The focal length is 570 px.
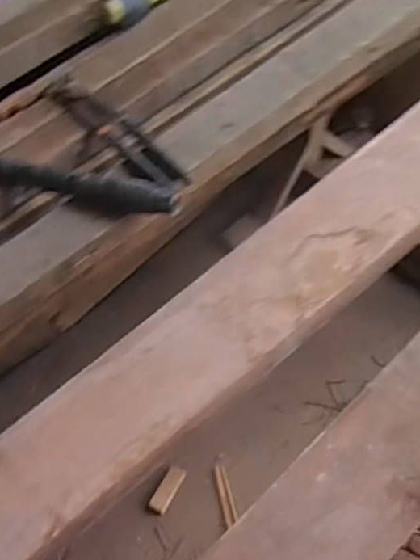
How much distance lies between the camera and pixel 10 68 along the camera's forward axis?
735 mm

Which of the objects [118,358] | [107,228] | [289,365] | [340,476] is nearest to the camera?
[340,476]

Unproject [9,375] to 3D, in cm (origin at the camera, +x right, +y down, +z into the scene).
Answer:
(-51.5, 25.1, 143.5)

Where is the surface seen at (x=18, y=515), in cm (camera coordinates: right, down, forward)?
(-17.2, 21.0, 47.5)

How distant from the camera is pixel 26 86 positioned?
0.73 metres

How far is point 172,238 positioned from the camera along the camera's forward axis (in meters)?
1.62

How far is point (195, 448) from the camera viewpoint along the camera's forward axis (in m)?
1.25

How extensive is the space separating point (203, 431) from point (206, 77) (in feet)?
2.61

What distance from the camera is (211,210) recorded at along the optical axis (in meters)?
1.62

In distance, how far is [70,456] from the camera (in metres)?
0.51

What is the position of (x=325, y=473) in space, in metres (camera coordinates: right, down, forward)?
(0.105, 0.175, 0.486)

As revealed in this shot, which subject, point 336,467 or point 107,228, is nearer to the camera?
point 336,467

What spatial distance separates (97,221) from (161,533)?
831 mm

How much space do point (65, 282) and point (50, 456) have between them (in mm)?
199

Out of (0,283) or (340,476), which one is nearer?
(340,476)

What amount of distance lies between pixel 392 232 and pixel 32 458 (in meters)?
0.43

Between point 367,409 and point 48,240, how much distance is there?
36.5cm

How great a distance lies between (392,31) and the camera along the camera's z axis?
0.75 meters

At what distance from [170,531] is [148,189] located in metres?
0.87

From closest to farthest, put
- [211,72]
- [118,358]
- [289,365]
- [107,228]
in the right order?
[118,358] < [107,228] < [211,72] < [289,365]

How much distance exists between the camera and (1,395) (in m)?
1.43

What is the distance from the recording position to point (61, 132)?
2.222ft
